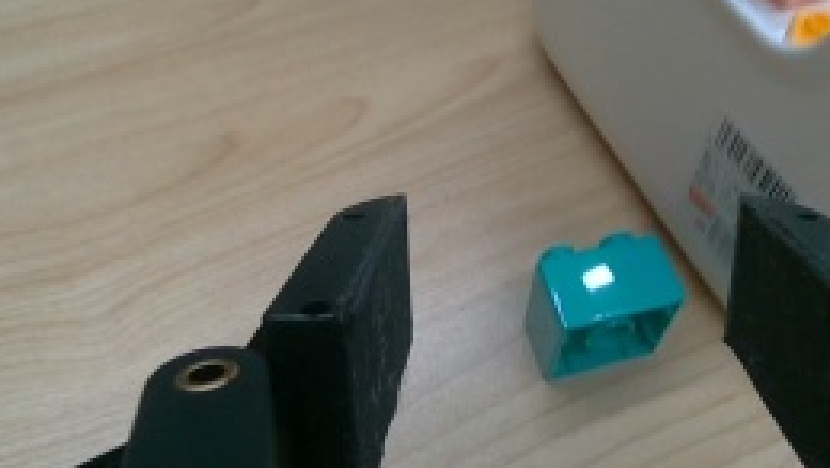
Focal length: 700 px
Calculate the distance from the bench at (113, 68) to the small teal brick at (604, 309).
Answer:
Approximately 18.3 cm.
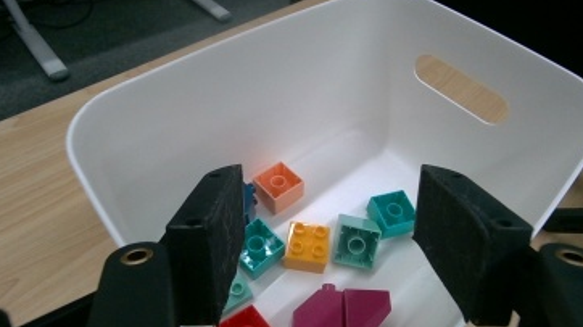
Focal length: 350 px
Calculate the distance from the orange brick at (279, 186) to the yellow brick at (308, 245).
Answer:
Approximately 6.1 cm.
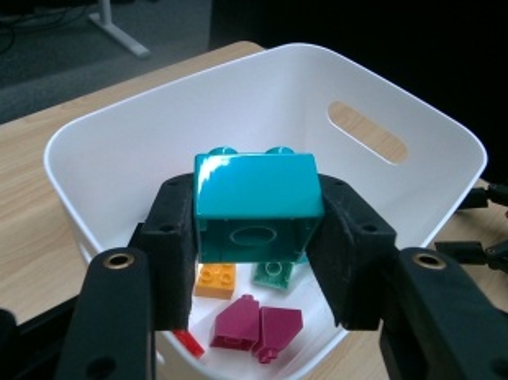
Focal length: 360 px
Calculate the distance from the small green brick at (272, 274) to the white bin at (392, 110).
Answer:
Approximately 16.9 cm.
